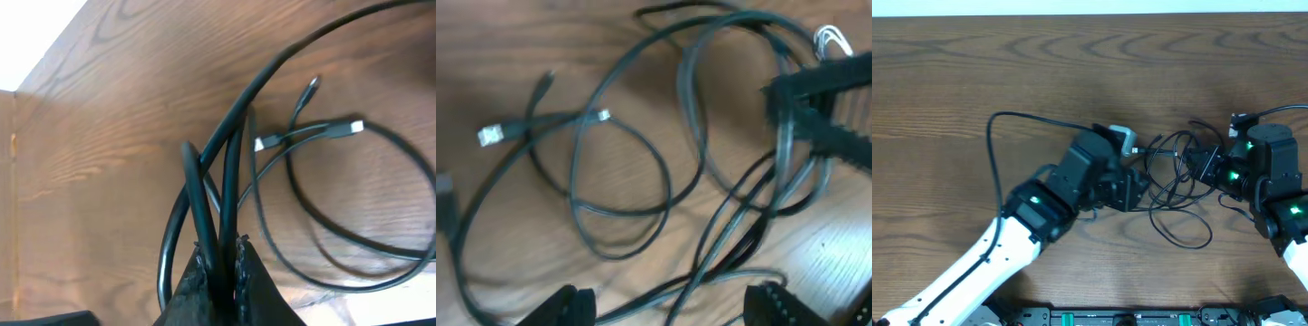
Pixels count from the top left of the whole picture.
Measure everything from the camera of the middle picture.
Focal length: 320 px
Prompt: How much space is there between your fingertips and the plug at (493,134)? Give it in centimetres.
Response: 21.6 cm

